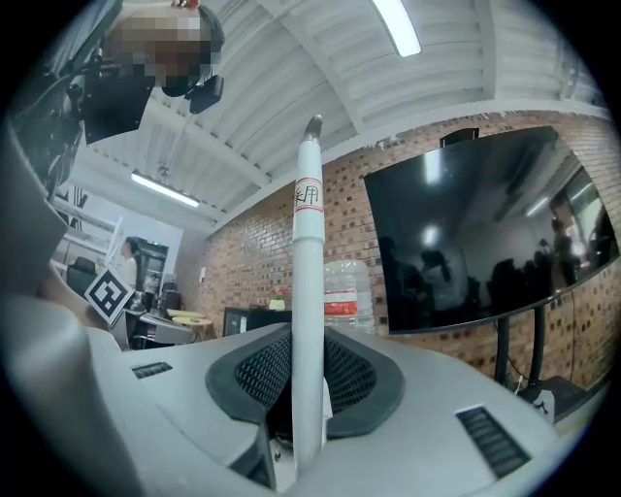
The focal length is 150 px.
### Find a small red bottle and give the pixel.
Not in this picture

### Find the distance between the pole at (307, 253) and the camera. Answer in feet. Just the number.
0.3

